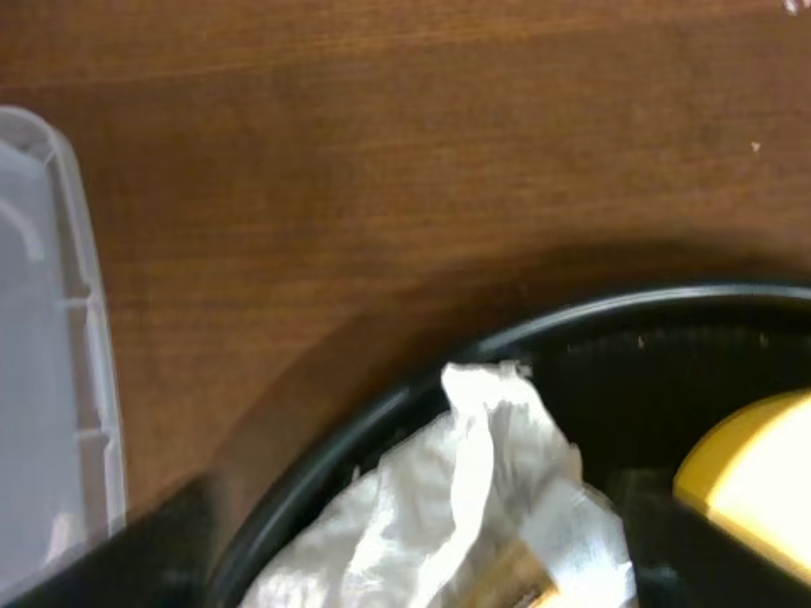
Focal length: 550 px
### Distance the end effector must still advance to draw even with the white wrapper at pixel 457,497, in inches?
1.7

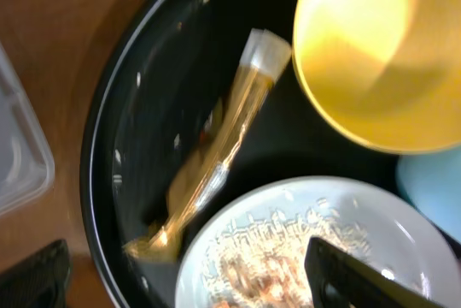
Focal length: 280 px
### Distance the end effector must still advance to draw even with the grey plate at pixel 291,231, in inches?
3.1

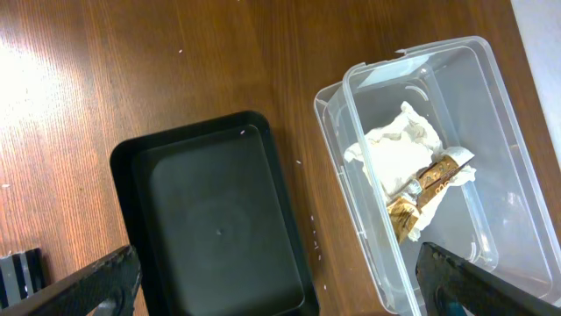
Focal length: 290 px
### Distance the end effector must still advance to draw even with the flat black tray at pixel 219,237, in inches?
8.3

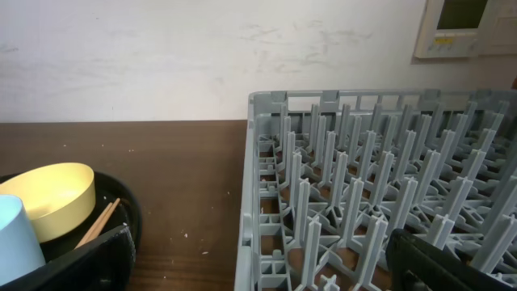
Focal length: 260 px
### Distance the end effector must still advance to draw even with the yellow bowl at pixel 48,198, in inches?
8.9

